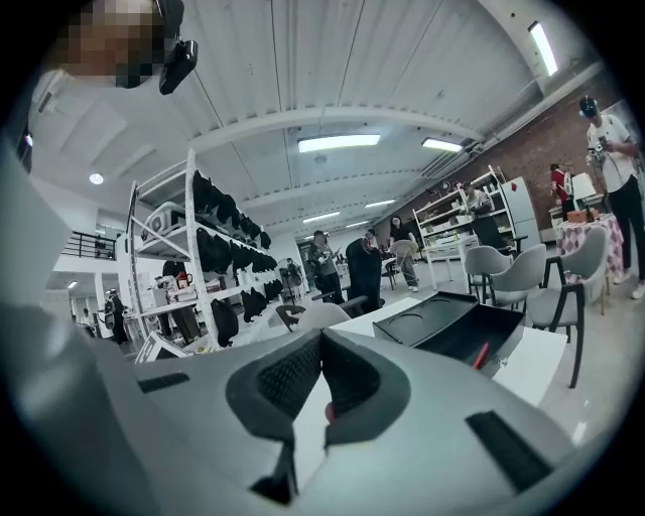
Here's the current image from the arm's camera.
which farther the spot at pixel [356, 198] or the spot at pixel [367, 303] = The spot at pixel [356, 198]
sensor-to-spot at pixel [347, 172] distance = 3.14 m
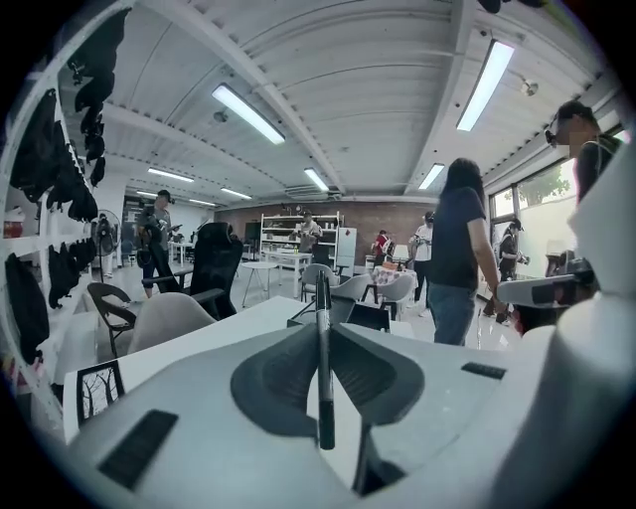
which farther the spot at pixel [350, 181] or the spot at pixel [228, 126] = The spot at pixel [350, 181]
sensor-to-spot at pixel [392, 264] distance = 2.00 m
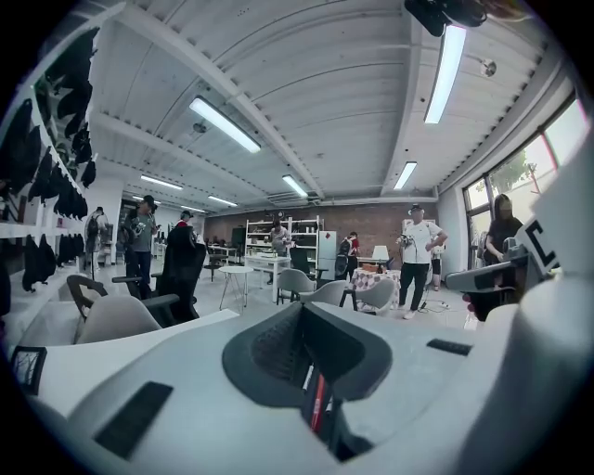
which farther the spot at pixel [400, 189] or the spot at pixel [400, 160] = The spot at pixel [400, 189]
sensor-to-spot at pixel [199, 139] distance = 1.92 m
